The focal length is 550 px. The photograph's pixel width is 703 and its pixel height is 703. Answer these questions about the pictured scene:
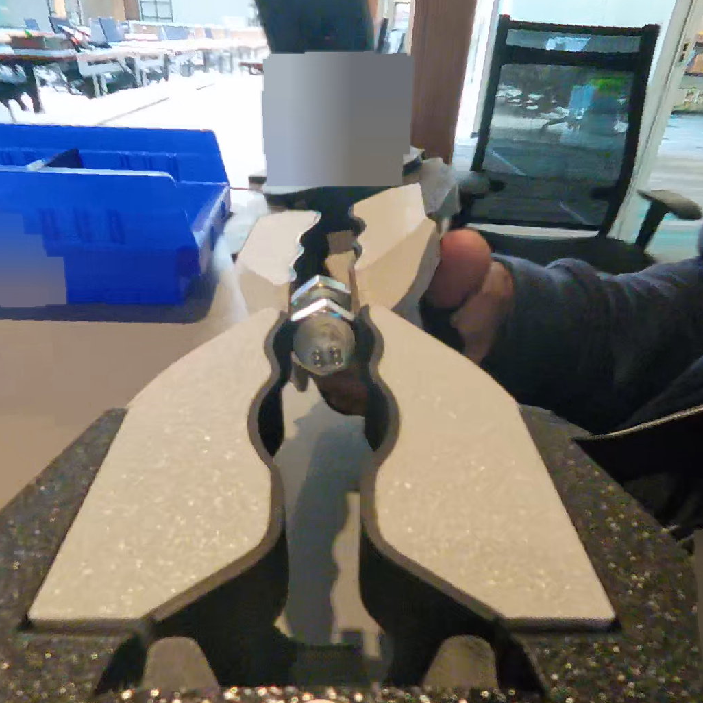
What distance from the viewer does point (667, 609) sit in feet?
0.212

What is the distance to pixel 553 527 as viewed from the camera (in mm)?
74

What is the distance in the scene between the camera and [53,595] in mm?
62

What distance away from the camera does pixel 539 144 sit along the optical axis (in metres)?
1.627

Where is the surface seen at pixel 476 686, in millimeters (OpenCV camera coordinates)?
(12, 34, 56)

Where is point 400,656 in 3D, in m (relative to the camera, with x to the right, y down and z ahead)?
(0.017, 0.108, 0.193)

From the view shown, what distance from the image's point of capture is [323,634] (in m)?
0.199

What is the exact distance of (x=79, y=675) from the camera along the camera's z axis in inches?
2.16

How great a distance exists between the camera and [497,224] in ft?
5.518

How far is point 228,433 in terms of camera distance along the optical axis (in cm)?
8.7

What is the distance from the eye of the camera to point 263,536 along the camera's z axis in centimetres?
7.1

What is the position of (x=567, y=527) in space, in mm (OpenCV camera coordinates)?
(28, 23, 74)
